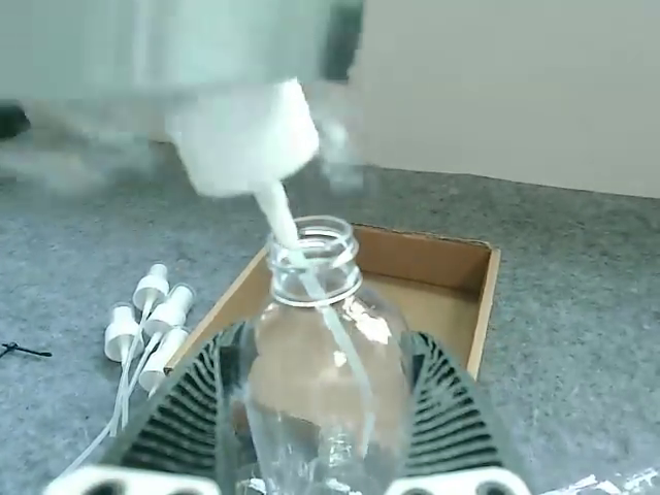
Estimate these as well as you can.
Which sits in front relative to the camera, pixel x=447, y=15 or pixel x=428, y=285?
pixel x=428, y=285
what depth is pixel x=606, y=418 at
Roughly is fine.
approx. 10 inches
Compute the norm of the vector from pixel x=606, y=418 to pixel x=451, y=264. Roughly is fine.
approx. 5 inches
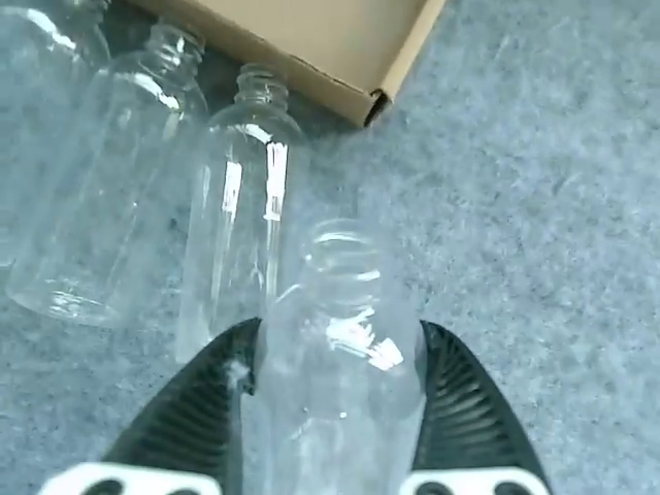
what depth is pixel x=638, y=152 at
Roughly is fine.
approx. 8 inches
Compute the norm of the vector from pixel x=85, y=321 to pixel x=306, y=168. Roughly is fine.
approx. 4 inches
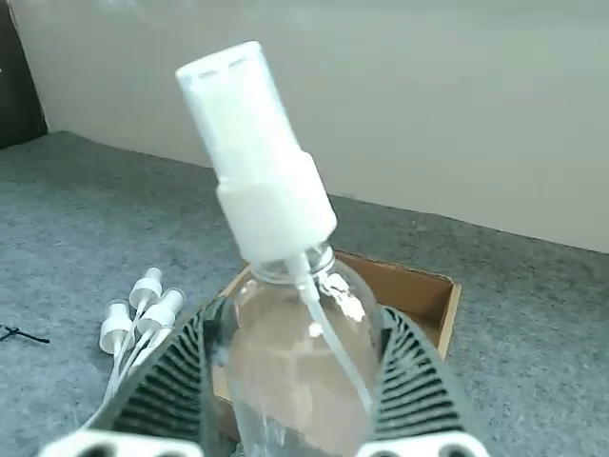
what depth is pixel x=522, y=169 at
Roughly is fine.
approx. 16 inches
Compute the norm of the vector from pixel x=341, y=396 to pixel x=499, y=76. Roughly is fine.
approx. 14 inches
